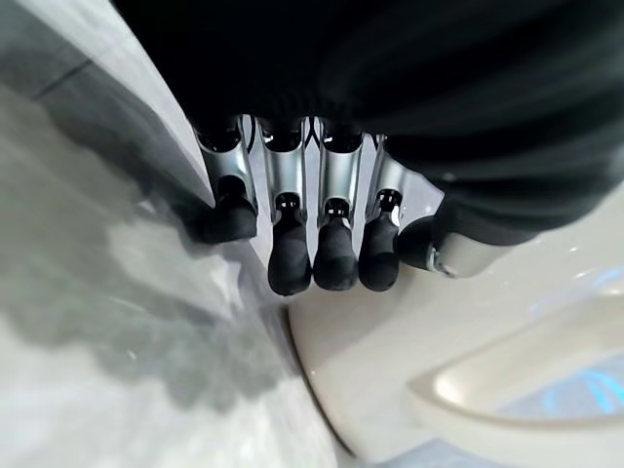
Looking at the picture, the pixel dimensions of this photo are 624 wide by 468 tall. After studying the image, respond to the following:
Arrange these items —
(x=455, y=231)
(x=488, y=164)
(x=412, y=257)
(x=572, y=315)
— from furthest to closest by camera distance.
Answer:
(x=572, y=315) > (x=412, y=257) > (x=455, y=231) > (x=488, y=164)

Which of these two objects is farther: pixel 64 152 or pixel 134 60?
pixel 134 60

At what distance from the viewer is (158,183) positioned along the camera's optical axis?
10.3cm

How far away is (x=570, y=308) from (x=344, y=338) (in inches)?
4.32

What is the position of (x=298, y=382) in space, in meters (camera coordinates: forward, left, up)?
(0.157, 0.010, -0.067)

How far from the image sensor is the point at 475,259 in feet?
0.315

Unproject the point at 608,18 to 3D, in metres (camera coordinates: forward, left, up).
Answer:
(0.039, -0.038, 0.031)

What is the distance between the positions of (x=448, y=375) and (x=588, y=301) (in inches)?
3.02

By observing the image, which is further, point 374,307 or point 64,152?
point 374,307

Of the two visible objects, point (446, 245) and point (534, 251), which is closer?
point (446, 245)

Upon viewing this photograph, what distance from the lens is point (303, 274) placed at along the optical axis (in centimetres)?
12.0

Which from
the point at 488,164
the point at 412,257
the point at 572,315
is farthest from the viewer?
the point at 572,315

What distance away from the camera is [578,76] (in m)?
0.046

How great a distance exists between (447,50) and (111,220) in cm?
7.9

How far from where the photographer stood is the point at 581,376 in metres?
0.155

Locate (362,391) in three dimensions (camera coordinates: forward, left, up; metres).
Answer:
(0.164, -0.023, -0.075)

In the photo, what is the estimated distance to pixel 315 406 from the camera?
16.6cm

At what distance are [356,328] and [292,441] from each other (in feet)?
0.199

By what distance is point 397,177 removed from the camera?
0.417 ft

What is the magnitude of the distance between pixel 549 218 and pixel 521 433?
13.4cm

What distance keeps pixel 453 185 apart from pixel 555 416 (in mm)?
159

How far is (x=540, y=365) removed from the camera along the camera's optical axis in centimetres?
14.5

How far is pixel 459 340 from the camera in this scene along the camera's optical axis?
0.472ft
